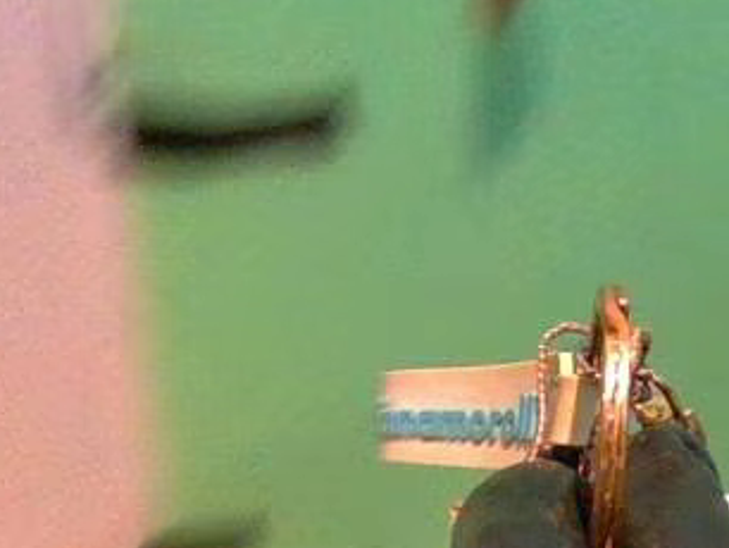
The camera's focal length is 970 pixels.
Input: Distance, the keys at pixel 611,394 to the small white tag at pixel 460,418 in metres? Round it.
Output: 0.03 m.
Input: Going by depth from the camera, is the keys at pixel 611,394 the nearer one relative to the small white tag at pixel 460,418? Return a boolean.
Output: True
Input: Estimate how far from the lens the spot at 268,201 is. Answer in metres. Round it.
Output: 0.29 m.
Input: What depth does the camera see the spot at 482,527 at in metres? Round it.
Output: 0.08 m.
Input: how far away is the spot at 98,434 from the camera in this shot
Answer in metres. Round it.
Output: 0.32 m.
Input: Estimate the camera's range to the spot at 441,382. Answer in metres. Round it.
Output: 0.13 m.
